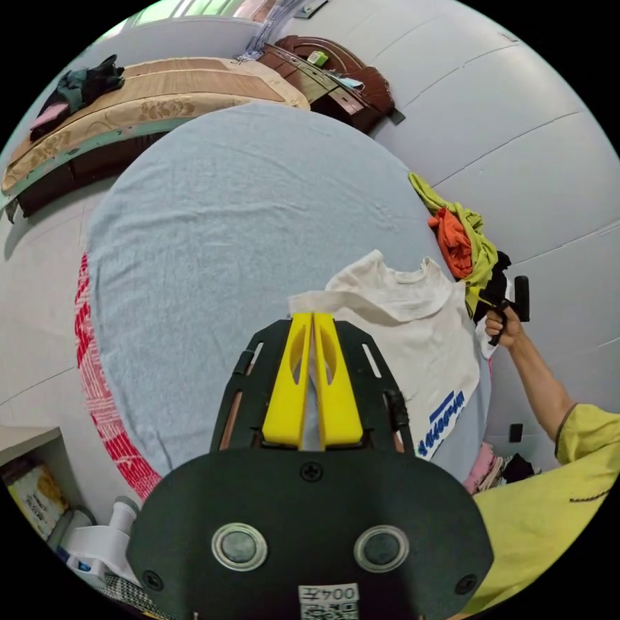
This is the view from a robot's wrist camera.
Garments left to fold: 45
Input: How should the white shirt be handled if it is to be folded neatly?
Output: It should be spread flat and smoothed out before its sides and sleeves are folded inward.
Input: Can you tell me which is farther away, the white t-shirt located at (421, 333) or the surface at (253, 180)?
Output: The white t-shirt located at (421, 333).
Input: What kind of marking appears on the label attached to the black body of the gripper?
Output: The label bears a printed square code together with some characters.
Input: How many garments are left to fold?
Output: 45 garments.
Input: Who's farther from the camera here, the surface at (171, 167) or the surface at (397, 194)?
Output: The surface at (397, 194).
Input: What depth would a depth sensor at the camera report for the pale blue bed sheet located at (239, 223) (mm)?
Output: 248 mm.
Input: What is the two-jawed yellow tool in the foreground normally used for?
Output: Gripping and picking up objects.
